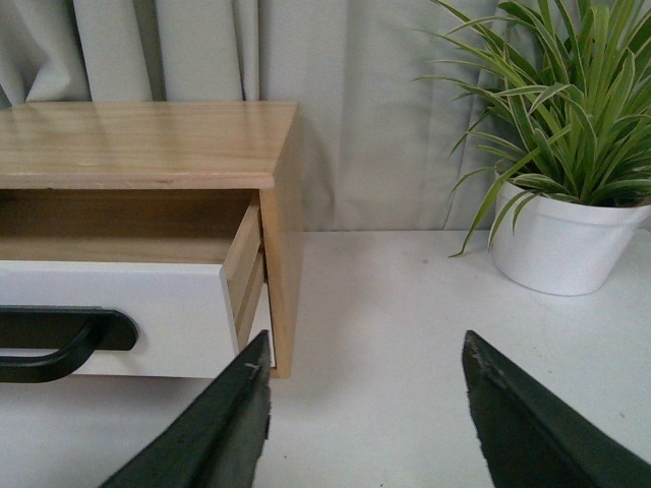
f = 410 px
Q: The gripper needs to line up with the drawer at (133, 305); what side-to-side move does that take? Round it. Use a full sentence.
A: The TCP must translate sideways to align with the drawer at (133, 305), by 11 centimeters to the left.
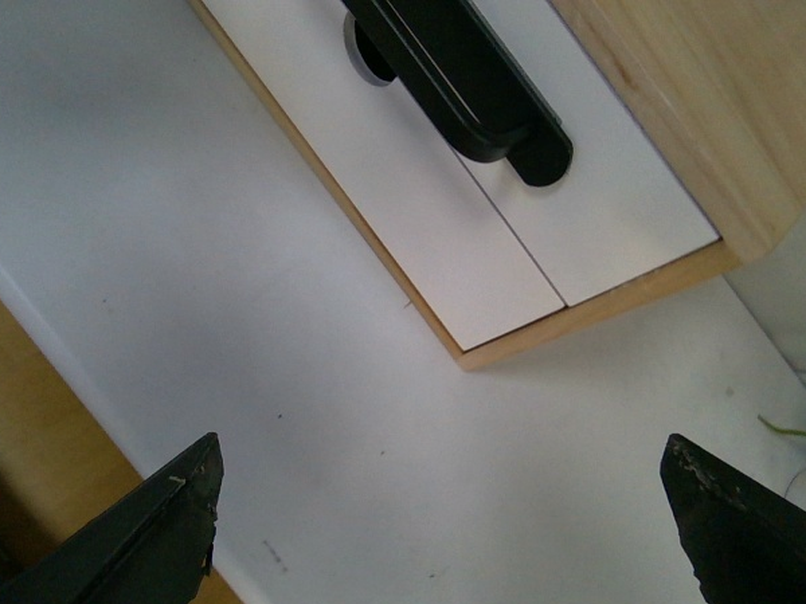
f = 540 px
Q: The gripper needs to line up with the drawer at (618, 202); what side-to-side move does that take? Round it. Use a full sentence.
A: The TCP must translate sideways to align with the drawer at (618, 202), by 8 centimeters to the right.
